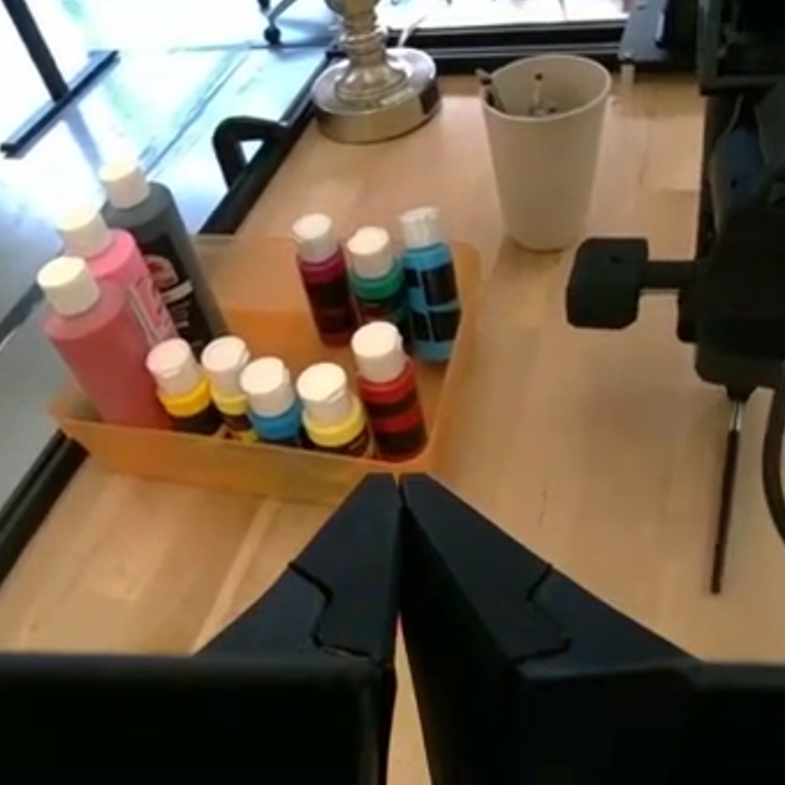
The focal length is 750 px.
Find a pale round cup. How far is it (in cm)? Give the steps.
Location: (545, 151)
Opposite edges: (544, 54), (559, 248)
Size in pixels = √((559 − 544)² + (248 − 54)²) = 195 px
True size ≈ 13.9 cm
Distance from the camera = focal length × true size / size in pixels = 750 × 13.9 / 195 = 53.5 cm
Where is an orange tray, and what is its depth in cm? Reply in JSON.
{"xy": [235, 455], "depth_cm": 43.7}
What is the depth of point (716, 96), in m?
0.310
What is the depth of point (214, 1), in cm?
335.2
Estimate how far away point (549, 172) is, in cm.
51.8
